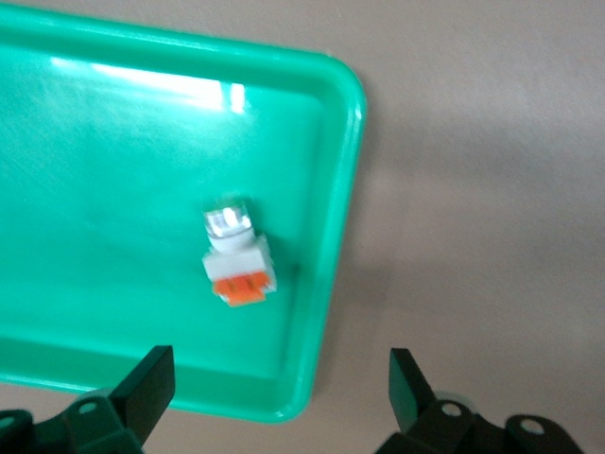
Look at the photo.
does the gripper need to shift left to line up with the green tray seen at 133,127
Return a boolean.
true
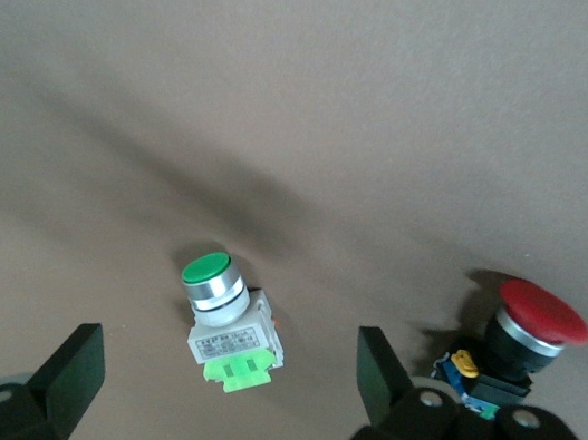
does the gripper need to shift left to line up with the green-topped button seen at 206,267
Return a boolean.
true
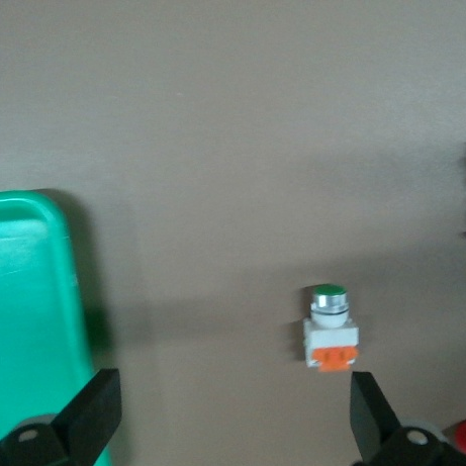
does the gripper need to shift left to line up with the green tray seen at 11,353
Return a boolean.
true
